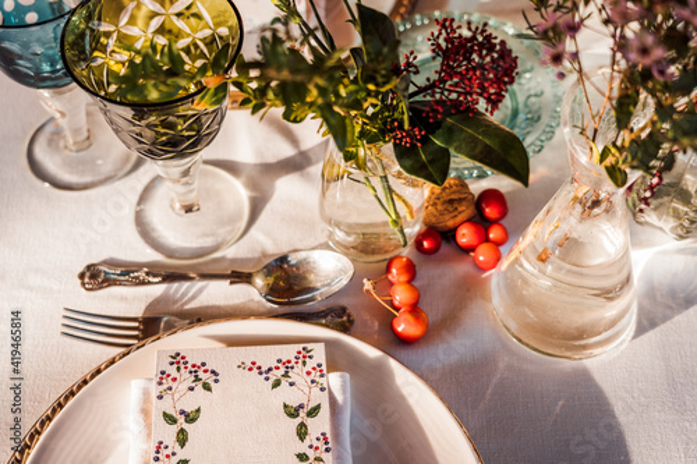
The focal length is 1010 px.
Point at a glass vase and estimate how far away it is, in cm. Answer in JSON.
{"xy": [573, 258], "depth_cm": 60.6}
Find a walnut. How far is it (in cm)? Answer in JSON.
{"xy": [449, 205], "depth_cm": 66.5}
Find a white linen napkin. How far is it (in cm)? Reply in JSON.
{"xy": [151, 407], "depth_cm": 57.6}
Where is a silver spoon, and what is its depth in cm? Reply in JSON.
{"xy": [268, 280], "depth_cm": 65.0}
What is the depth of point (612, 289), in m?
0.61
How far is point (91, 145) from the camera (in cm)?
72.1
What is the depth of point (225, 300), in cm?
65.4
